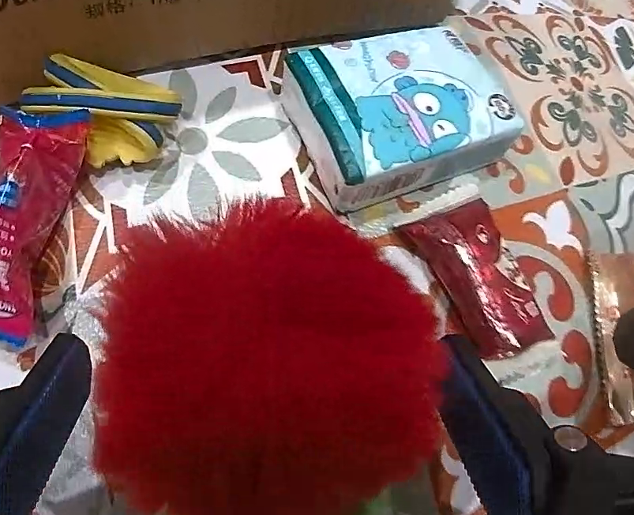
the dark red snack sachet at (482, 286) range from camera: 139 millimeters
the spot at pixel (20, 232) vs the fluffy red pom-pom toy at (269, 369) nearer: the fluffy red pom-pom toy at (269, 369)
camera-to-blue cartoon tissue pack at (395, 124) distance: 143 millimeters
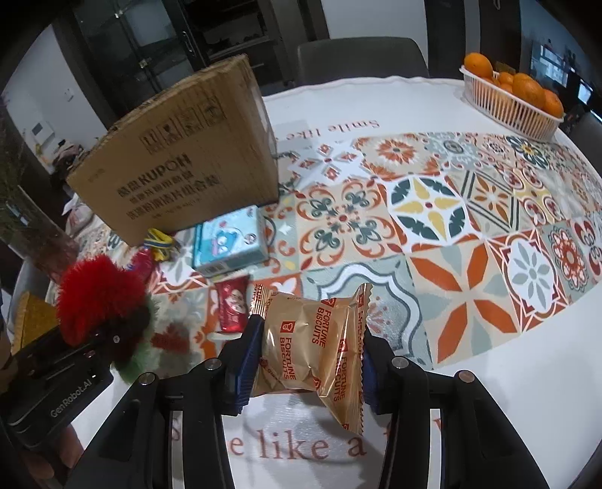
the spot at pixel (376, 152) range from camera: 260 millimeters
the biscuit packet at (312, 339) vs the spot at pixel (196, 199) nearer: the biscuit packet at (312, 339)
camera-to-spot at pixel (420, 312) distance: 159 millimeters
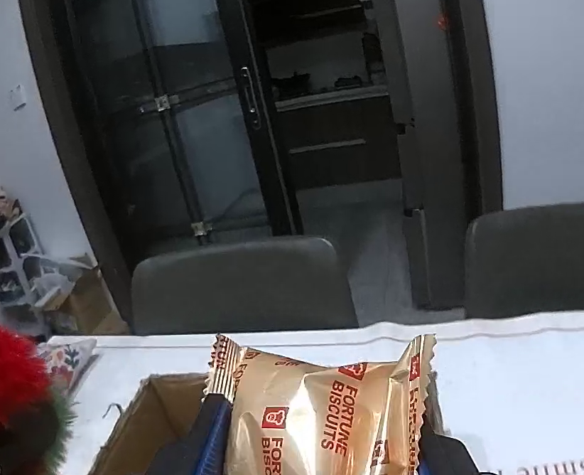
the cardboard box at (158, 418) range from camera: 340 millimeters
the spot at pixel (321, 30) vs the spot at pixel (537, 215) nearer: the spot at pixel (537, 215)
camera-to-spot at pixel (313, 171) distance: 3335 millimeters
